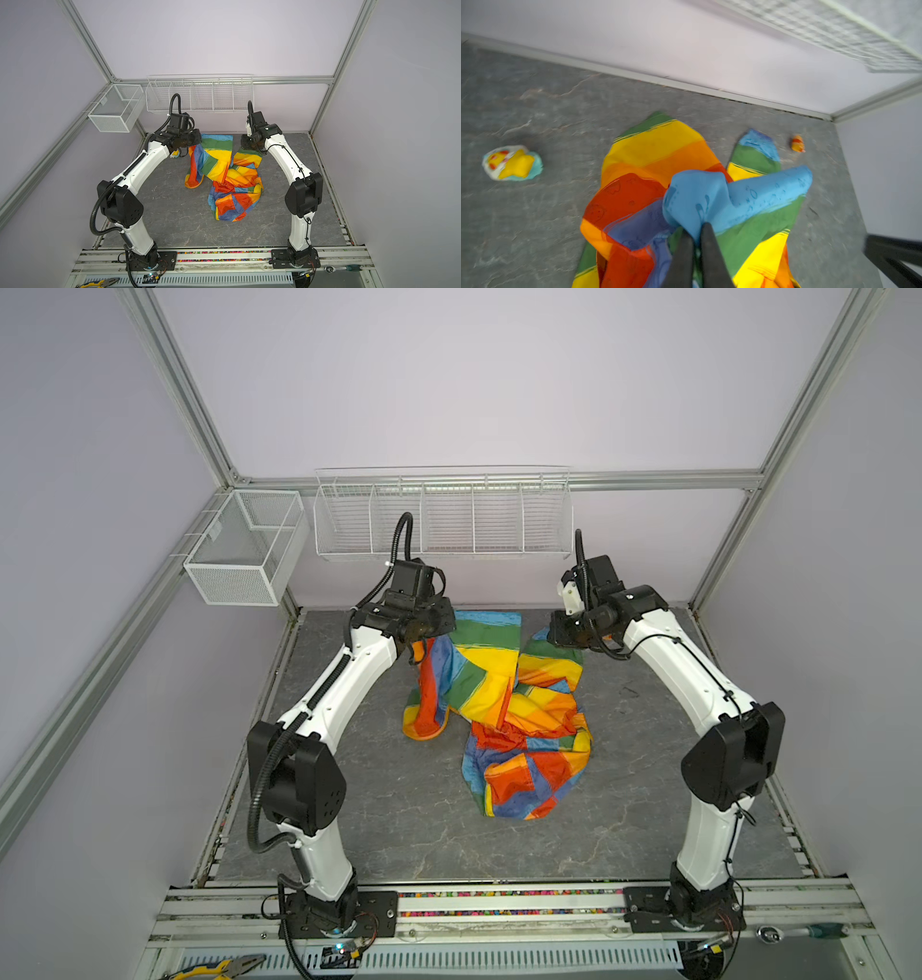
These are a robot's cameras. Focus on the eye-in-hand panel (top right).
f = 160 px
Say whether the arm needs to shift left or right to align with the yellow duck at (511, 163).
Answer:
Left for the yellow duck at (511, 163).
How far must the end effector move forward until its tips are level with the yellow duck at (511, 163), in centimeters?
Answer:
12.8 centimeters along the approach axis.
